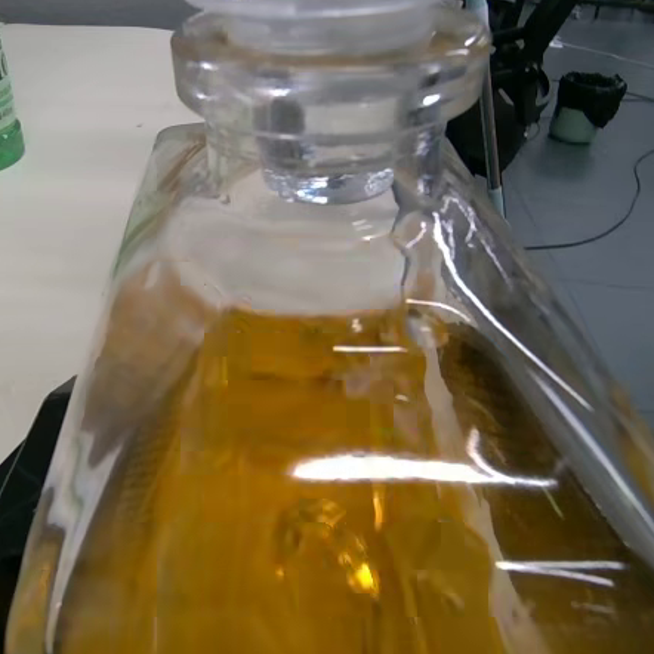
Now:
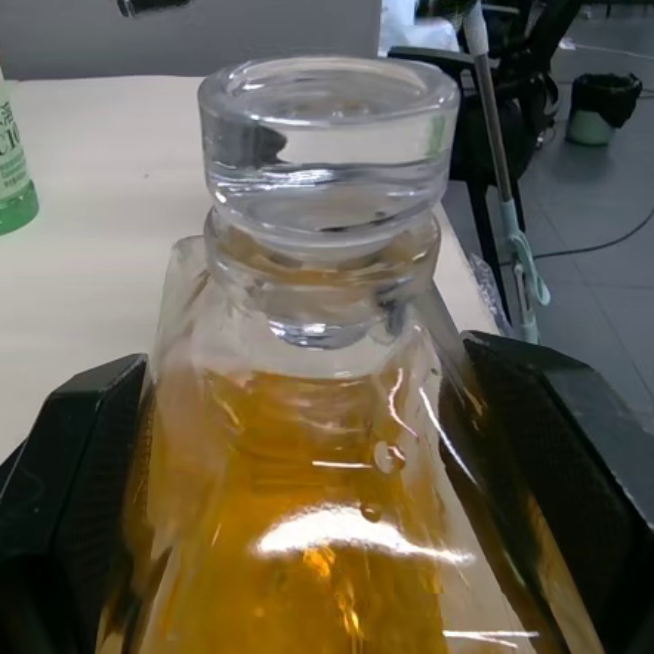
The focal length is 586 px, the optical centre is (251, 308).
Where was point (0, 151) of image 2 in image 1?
out of view
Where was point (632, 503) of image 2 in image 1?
on the gripper
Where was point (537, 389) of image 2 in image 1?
on the gripper
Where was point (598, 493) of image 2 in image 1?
on the gripper
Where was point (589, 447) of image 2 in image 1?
on the gripper
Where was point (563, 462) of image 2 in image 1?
on the gripper
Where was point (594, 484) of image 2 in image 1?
on the gripper
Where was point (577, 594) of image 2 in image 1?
on the gripper
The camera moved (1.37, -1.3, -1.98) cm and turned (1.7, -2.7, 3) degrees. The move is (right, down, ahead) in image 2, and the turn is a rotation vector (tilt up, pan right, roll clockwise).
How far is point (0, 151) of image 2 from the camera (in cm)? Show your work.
Match in image 1: out of view, so can't triangulate
Depth: about 34.0 cm
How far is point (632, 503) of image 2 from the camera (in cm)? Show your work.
Match in image 1: it moves with the camera, so can't triangulate
Depth: about 5.7 cm
